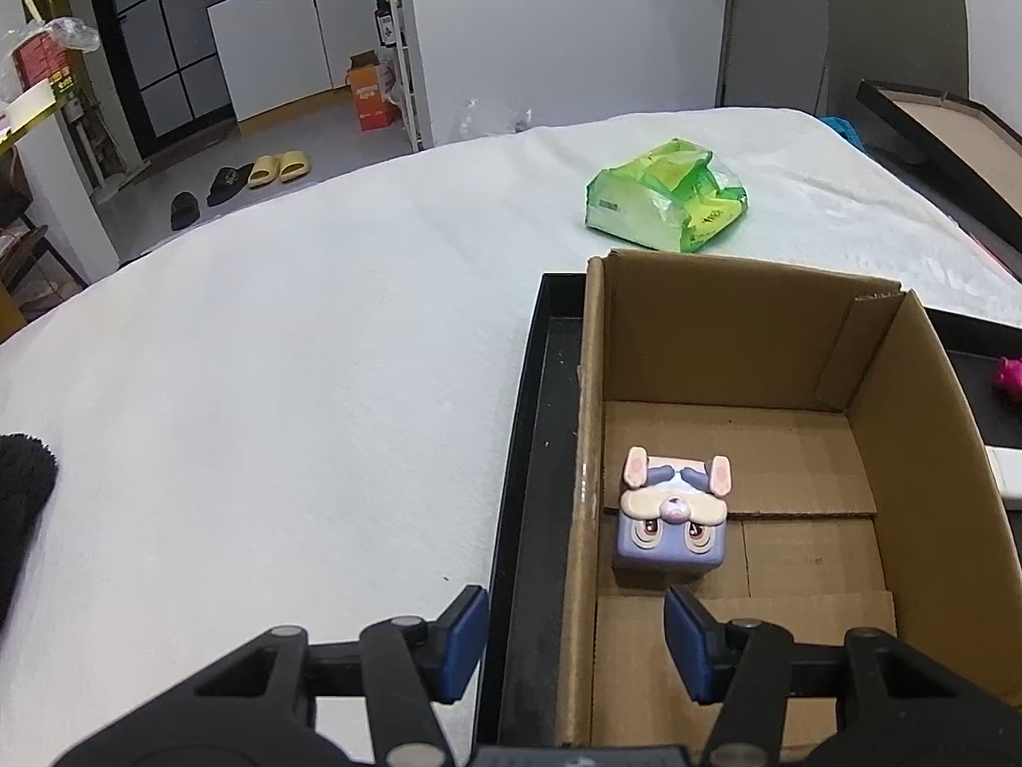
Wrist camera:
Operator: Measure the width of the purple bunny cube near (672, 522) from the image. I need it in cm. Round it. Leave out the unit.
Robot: 4
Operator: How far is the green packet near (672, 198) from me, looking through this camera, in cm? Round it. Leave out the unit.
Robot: 36
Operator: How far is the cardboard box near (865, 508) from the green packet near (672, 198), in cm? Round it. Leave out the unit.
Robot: 25
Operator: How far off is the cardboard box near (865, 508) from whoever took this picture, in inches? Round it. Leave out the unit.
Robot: 10
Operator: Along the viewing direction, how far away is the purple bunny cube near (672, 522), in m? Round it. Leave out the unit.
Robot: 0.21
